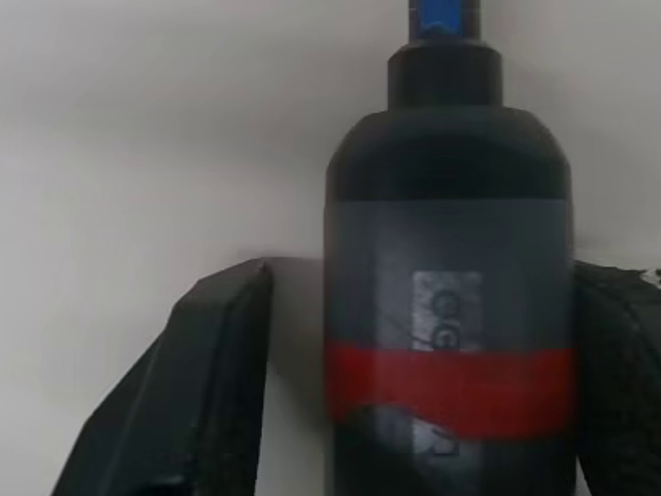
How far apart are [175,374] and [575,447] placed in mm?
51

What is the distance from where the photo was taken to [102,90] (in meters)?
0.110

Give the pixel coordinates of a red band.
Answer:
(452, 387)

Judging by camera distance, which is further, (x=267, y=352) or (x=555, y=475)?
(x=267, y=352)

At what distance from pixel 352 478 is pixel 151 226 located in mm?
53

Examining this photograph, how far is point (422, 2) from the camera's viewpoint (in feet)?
0.294

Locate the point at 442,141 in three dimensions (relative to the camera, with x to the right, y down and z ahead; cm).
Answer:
(1.4, -1.4, 8.2)

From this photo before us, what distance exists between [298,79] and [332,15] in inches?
0.49

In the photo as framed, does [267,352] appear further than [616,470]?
Yes

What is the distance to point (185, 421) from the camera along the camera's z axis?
0.212 feet

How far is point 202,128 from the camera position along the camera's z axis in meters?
0.108

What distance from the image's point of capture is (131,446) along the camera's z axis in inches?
2.48

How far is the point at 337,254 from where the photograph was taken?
86mm

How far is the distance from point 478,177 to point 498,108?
0.013 meters

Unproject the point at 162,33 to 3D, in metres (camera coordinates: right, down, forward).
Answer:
(-0.029, -0.037, 0.110)

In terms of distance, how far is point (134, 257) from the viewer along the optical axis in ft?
0.356

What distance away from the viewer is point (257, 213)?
10.7 centimetres

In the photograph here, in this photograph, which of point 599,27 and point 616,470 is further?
point 599,27
